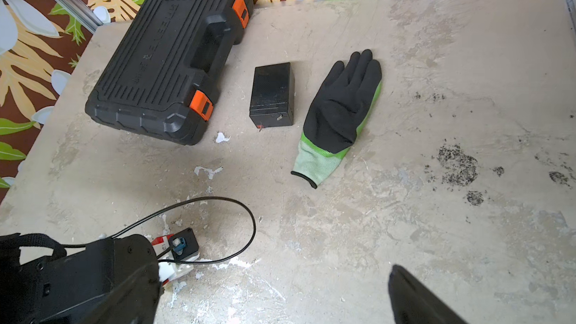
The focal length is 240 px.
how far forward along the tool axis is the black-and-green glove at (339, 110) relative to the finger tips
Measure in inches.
12.2 in

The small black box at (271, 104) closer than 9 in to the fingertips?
No

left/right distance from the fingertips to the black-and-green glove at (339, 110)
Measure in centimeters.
Right 11.3 cm

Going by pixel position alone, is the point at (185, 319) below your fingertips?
Yes

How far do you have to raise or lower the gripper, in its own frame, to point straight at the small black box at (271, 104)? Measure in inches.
Down 1.3 in

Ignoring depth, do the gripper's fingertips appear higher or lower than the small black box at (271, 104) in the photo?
Lower

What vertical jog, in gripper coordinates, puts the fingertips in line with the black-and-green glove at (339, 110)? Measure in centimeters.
Down 3.7 cm

